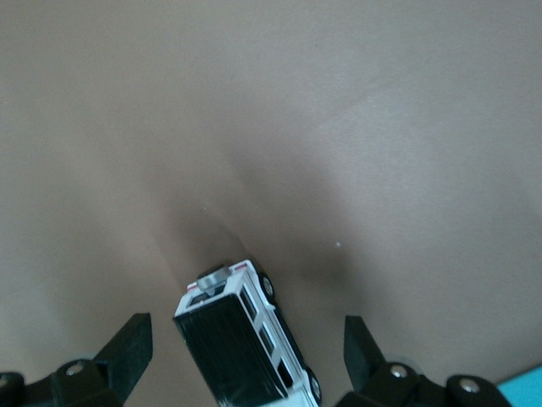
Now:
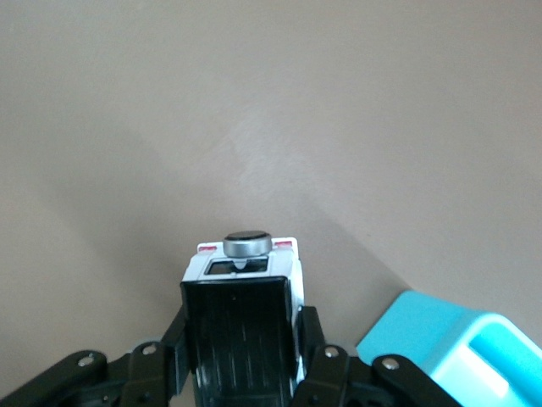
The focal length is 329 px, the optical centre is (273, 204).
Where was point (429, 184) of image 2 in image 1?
out of view
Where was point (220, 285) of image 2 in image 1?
moved
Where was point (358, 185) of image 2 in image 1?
out of view
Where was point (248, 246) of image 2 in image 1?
moved
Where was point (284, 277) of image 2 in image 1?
moved
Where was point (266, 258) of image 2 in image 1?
moved
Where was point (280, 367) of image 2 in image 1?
moved
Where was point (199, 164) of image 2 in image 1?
[384, 92]
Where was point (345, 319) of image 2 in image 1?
[505, 342]
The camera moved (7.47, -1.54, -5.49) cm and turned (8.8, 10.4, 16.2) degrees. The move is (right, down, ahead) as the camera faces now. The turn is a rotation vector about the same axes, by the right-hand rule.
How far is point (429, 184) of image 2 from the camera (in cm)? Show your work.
Match in image 1: out of view, so can't triangulate
Depth by eye ≈ 28.5 cm
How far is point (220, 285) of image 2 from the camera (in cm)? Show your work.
Match in image 1: it moved, so can't triangulate
Depth by eye ≈ 12.9 cm
